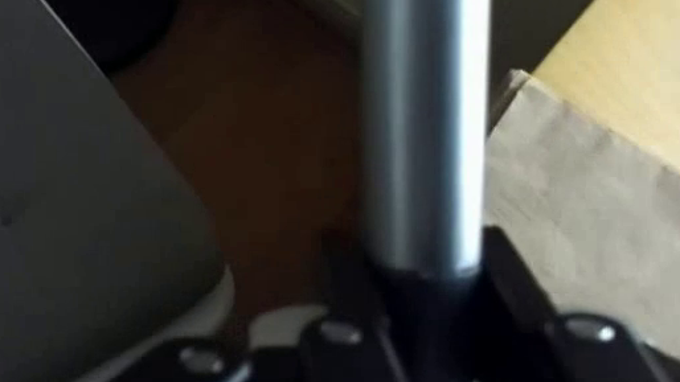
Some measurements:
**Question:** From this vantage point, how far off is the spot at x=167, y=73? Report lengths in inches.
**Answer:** 44.3 inches

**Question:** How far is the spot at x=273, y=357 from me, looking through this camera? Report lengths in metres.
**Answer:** 0.128 metres

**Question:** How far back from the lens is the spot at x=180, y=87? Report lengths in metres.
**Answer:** 1.121 metres

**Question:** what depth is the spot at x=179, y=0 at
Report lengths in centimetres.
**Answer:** 114.8 centimetres

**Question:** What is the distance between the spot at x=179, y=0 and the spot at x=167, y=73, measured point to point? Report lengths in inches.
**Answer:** 3.7 inches

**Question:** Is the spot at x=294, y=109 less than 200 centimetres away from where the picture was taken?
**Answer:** Yes

